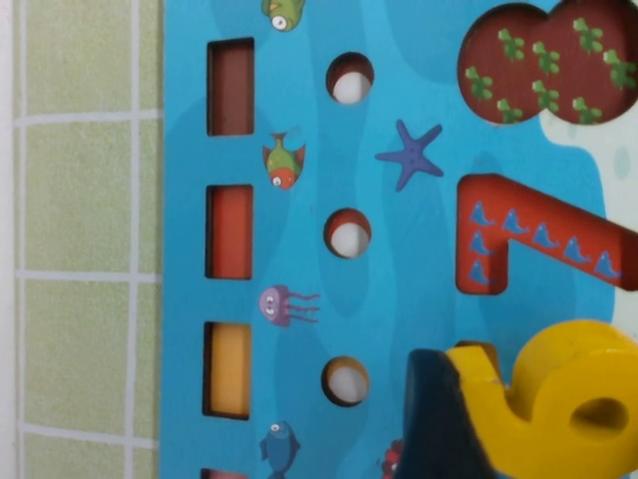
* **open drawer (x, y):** Not in the image
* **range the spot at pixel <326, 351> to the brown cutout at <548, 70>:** 3.2 in
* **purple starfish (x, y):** <411, 154>
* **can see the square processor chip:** No
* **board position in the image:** <399, 250>
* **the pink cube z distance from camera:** Not found
